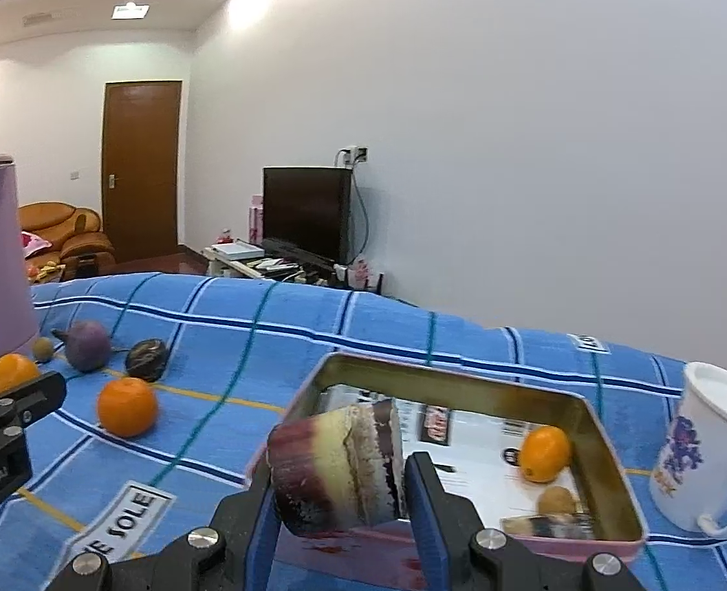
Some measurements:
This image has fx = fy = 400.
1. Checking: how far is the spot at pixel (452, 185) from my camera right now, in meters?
1.488 meters
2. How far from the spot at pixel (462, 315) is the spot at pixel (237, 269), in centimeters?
135.2 centimeters
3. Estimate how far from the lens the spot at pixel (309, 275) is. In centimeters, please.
180.9 centimeters
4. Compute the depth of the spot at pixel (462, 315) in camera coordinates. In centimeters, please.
151.6 centimeters
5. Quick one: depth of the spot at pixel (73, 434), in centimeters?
22.2 centimeters
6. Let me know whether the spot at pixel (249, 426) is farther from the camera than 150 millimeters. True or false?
true
